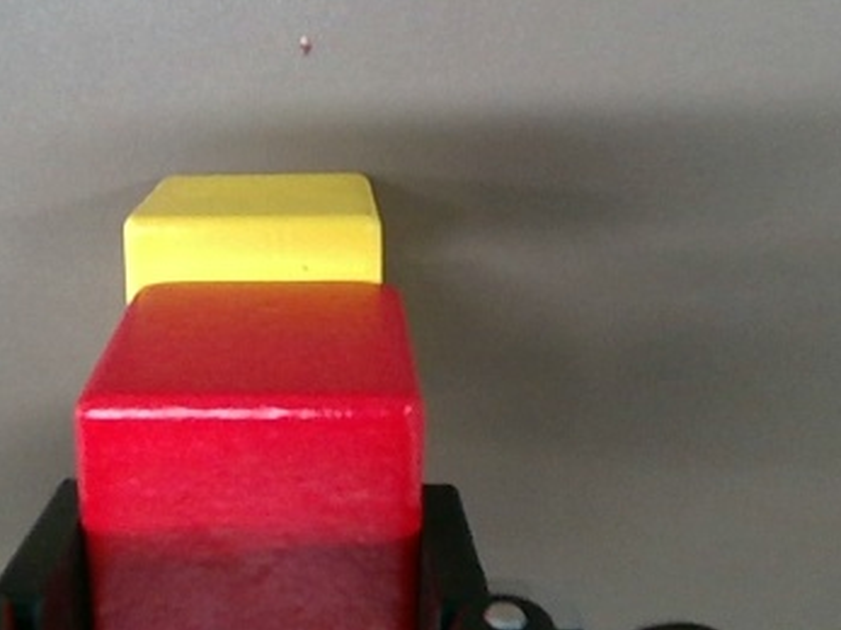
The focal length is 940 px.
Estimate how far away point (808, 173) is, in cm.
22.3
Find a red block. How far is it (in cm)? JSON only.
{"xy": [250, 471], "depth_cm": 13.4}
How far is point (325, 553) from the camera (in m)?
0.136
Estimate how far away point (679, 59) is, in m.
0.218
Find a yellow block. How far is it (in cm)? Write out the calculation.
Location: (255, 236)
Opposite edges: (125, 240), (382, 222)
Span in the image = sqrt((382 - 125)^2 + (240 - 222)^2) = 258 px
True span ≈ 4.8 cm
Distance from the camera = focal length * true span / span in the image = 940 * 4.8 / 258 = 17.5 cm
